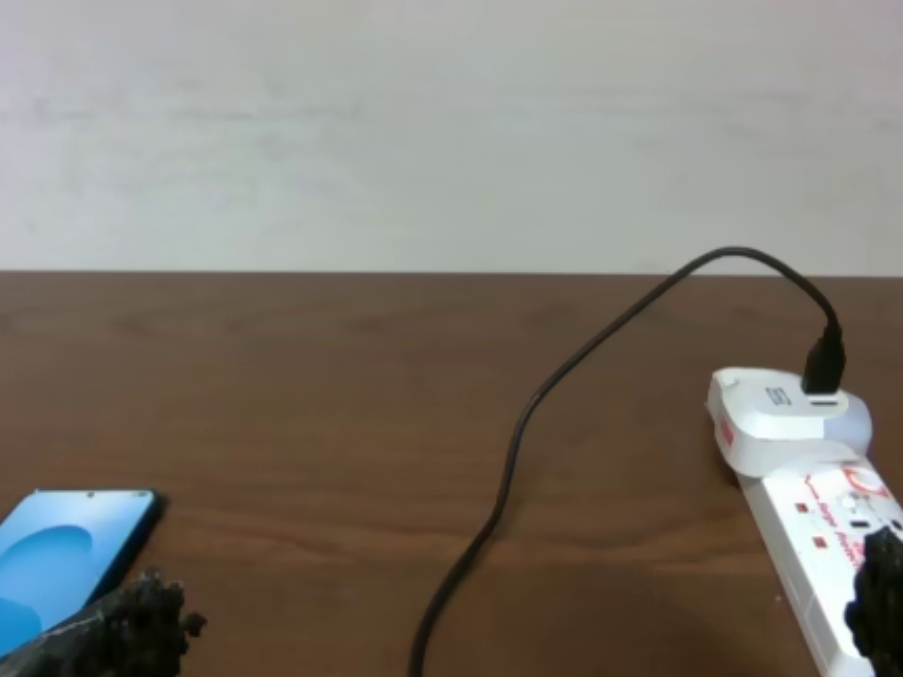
1. remaining end effector advance to the white adaptor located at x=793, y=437 (metres)? Return JSON.
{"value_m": 0.213}
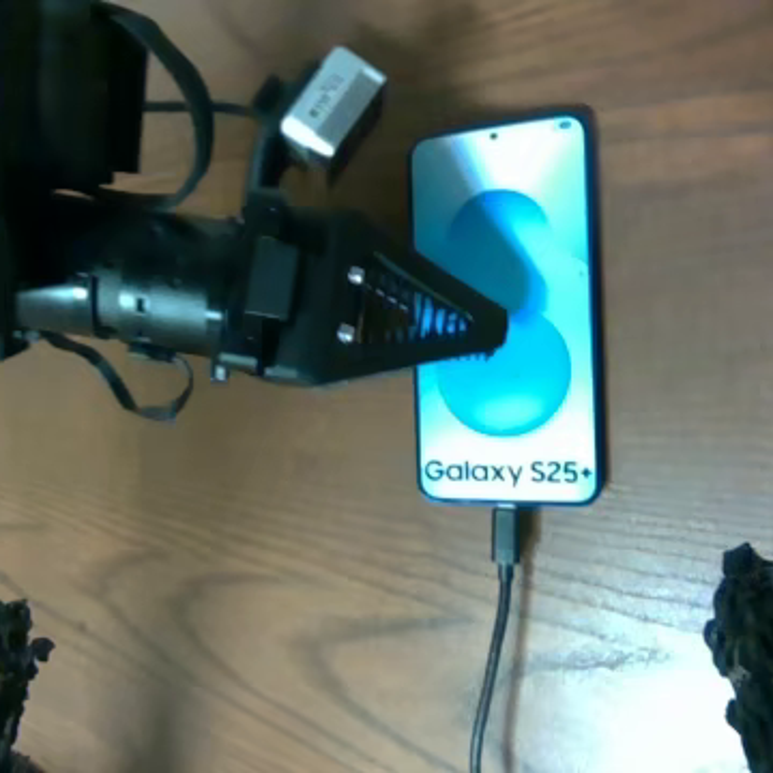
2. remaining end effector advance to the phone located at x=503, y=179 (metres)? Return JSON.
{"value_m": 0.236}
